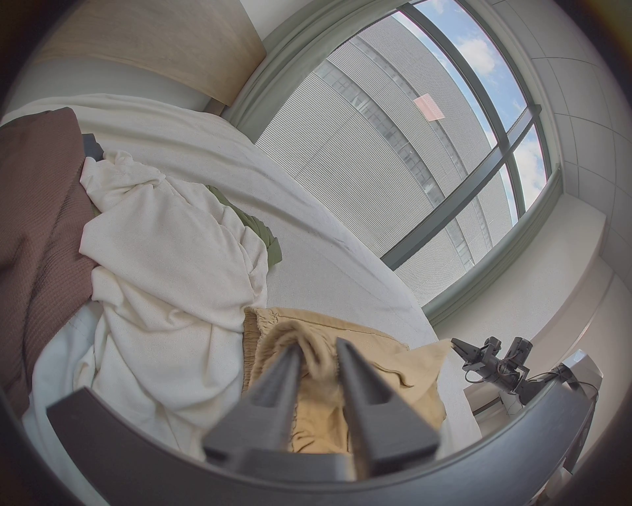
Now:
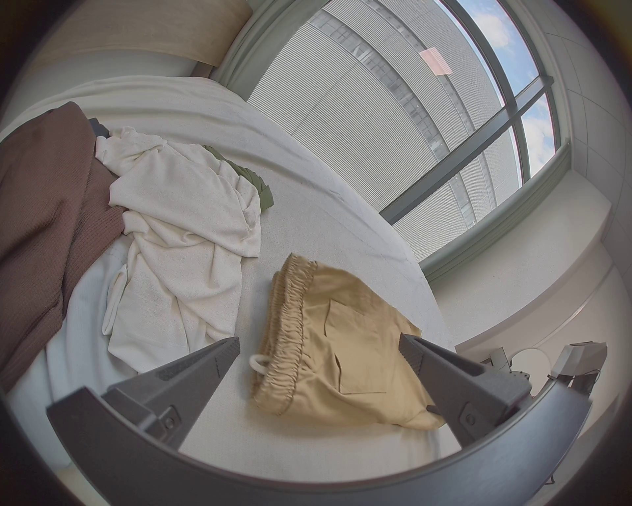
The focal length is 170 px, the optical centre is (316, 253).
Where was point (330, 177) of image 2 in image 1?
[334, 225]
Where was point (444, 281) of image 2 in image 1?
[448, 324]
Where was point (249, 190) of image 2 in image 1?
[256, 245]
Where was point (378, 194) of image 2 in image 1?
[377, 241]
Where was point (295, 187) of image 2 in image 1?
[302, 237]
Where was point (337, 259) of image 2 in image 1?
[349, 320]
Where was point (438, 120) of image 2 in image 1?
[435, 166]
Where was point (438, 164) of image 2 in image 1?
[435, 210]
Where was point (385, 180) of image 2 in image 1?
[386, 226]
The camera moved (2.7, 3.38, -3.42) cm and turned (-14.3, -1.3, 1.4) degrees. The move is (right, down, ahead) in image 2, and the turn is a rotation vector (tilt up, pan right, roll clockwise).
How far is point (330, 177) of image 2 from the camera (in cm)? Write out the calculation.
Same point in image 1: (334, 225)
Lens distortion: small
With the camera's turn undone = (334, 225) rotated by (14.3, 1.3, -1.4) degrees = (338, 178)
Parallax in x = 338 − 330 = 8 px, too small to triangulate
Estimated depth ≈ 81.0 cm
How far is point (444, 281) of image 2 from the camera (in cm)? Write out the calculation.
Same point in image 1: (448, 324)
Lens distortion: too large to triangulate
Estimated depth ≈ 162.1 cm
